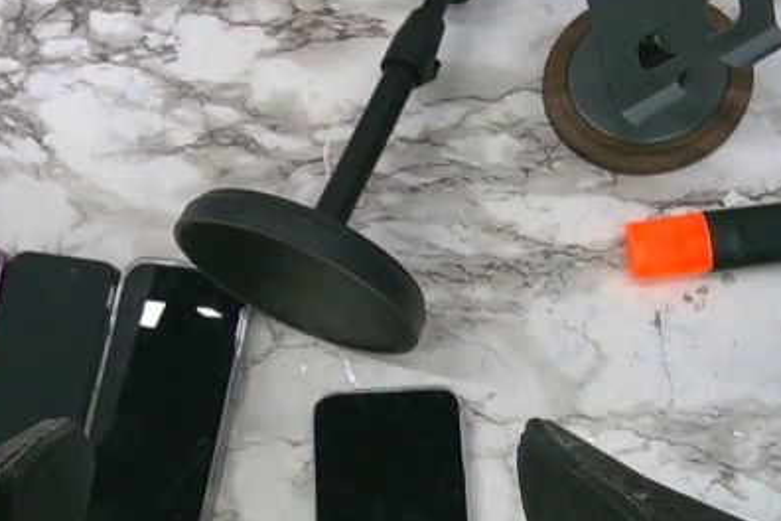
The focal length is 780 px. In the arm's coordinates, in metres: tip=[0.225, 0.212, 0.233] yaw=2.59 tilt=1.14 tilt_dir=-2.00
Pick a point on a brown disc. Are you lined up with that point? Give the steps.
Brown disc: pixel (588, 143)
Spot straight below the gripper: (436, 501)
Error right in the image ≈ 0.079 m
Error up in the image ≈ 0.163 m
Image right, in the arm's axes = (cos(yaw), sin(yaw)) = (cos(2.59), sin(2.59)) = (-0.852, 0.524)
Image up, in the arm's axes = (-sin(yaw), cos(yaw)) = (-0.524, -0.852)
Move = error right × image right + error up × image up = 0.079 × (-0.852, 0.524) + 0.163 × (-0.524, -0.852) = (-0.153, -0.097) m
Target = tip + move = (0.225, 0.212) + (-0.153, -0.097) = (0.072, 0.115) m
Distance to move = √((-0.153)² + (-0.097)²) = 0.181 m
Lined up (within 0.02 m)? 0.181 ≥ 0.02, so no
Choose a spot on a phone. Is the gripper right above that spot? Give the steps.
Phone: pixel (391, 498)
Spot straight below the gripper: (436, 501)
Error right in the image ≈ -0.021 m
Error up in the image ≈ 0.001 m
Image right, in the arm's axes = (cos(yaw), sin(yaw)) = (cos(2.59), sin(2.59)) = (-0.852, 0.524)
Image up, in the arm's axes = (-sin(yaw), cos(yaw)) = (-0.524, -0.852)
Move = error right × image right + error up × image up = -0.021 × (-0.852, 0.524) + 0.001 × (-0.524, -0.852) = (0.017, -0.012) m
Target = tip + move = (0.225, 0.212) + (0.017, -0.012) = (0.242, 0.200) m
Distance to move = √(0.017² + (-0.012)²) = 0.021 m
Lined up (within 0.02 m)? 0.021 ≥ 0.02, so no
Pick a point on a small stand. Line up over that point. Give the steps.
Small stand: pixel (649, 74)
Spot straight below the gripper: (436, 501)
Error right in the image ≈ 0.099 m
Error up in the image ≈ 0.161 m
Image right, in the arm's axes = (cos(yaw), sin(yaw)) = (cos(2.59), sin(2.59)) = (-0.852, 0.524)
Image up, in the arm's axes = (-sin(yaw), cos(yaw)) = (-0.524, -0.852)
Move = error right × image right + error up × image up = 0.099 × (-0.852, 0.524) + 0.161 × (-0.524, -0.852) = (-0.169, -0.085) m
Target = tip + move = (0.225, 0.212) + (-0.169, -0.085) = (0.056, 0.127) m
Distance to move = √((-0.169)² + (-0.085)²) = 0.189 m
Lined up before the move (within 0.02 m)? 0.189 ≥ 0.02, so no
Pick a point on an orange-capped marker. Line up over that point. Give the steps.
Orange-capped marker: pixel (707, 241)
Spot straight below the gripper: (436, 501)
Error right in the image ≈ 0.123 m
Error up in the image ≈ 0.106 m
Image right, in the arm's axes = (cos(yaw), sin(yaw)) = (cos(2.59), sin(2.59)) = (-0.852, 0.524)
Image up, in the arm's axes = (-sin(yaw), cos(yaw)) = (-0.524, -0.852)
Move = error right × image right + error up × image up = 0.123 × (-0.852, 0.524) + 0.106 × (-0.524, -0.852) = (-0.160, -0.026) m
Target = tip + move = (0.225, 0.212) + (-0.160, -0.026) = (0.065, 0.186) m
Distance to move = √((-0.160)² + (-0.026)²) = 0.162 m
Lined up before the move (within 0.02 m)? 0.162 ≥ 0.02, so no
